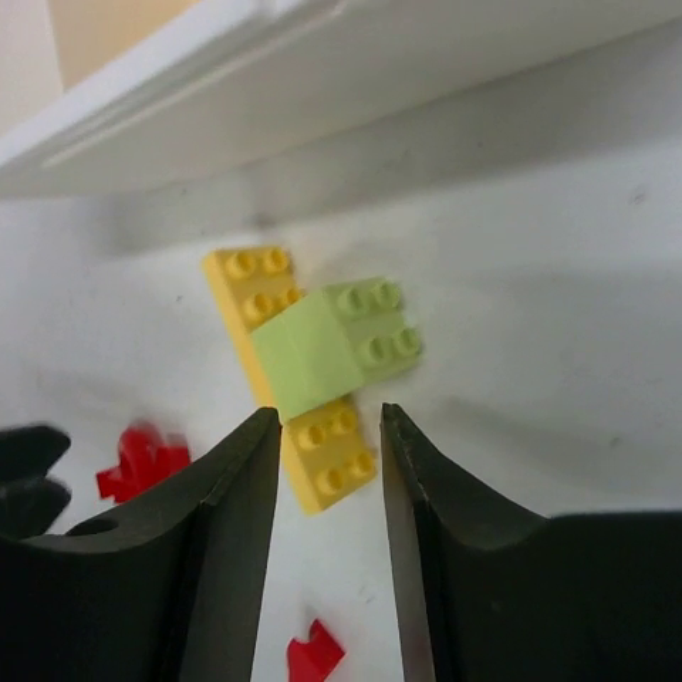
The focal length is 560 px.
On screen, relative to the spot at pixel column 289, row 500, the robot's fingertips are higher.
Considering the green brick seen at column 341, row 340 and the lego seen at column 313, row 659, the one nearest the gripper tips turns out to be the green brick.
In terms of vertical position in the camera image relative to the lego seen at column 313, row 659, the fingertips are further up.
